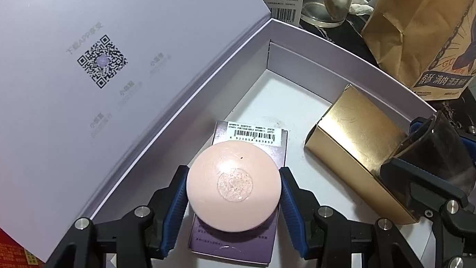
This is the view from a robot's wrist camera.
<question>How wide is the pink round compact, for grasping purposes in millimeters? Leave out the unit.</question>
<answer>48</answer>
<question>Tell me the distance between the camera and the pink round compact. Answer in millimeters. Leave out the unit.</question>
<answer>103</answer>
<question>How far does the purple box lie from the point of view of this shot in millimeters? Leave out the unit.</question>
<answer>107</answer>
